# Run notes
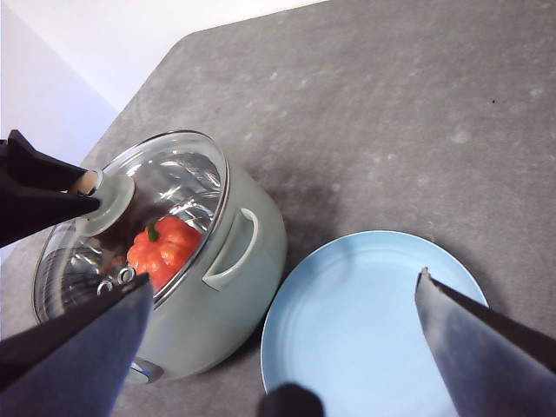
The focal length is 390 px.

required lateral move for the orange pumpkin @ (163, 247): Left.
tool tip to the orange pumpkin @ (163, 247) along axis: 244 millimetres.
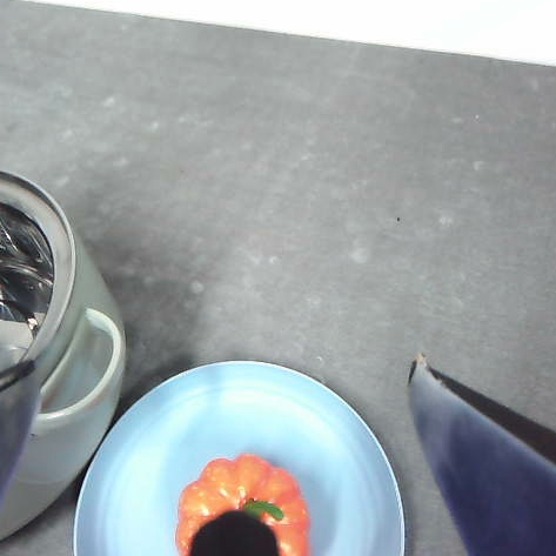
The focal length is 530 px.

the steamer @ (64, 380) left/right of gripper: Left.
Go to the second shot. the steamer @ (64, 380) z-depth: 293 millimetres.
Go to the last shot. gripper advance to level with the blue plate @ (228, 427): 199 millimetres.
